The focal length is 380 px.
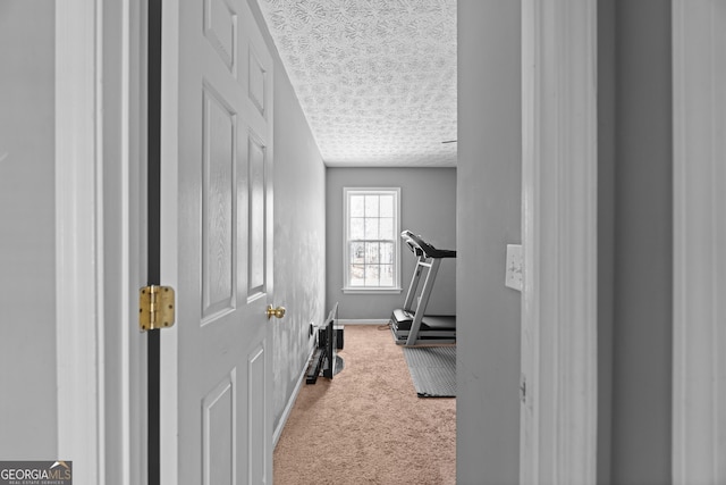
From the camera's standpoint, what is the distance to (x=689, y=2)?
1.79 ft

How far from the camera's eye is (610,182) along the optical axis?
65 cm

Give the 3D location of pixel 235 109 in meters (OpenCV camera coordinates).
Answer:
(-0.39, -0.41, 1.15)

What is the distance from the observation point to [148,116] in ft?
2.79

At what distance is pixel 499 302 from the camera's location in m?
1.07

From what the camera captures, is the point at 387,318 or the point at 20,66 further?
the point at 387,318

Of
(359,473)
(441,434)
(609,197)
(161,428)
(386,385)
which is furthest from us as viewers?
(386,385)

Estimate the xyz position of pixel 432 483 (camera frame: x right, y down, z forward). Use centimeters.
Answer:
(36, 123, 193)

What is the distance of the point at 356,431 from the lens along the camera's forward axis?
2473 millimetres

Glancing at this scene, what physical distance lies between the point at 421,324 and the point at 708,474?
4.53 metres

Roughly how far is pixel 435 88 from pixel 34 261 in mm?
3180

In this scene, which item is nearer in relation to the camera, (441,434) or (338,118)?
(441,434)

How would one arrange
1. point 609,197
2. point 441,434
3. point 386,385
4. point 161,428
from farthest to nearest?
point 386,385 → point 441,434 → point 161,428 → point 609,197

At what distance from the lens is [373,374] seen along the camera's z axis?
3650 millimetres

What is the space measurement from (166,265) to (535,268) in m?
0.75

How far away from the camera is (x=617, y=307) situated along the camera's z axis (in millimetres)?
652

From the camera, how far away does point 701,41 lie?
0.54 meters

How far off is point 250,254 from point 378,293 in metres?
5.11

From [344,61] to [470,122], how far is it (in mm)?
1772

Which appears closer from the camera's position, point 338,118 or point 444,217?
point 338,118

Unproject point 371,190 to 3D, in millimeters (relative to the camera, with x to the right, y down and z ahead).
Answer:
(144, -884, 6375)

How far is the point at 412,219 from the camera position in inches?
252

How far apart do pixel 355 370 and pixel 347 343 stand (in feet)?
3.79
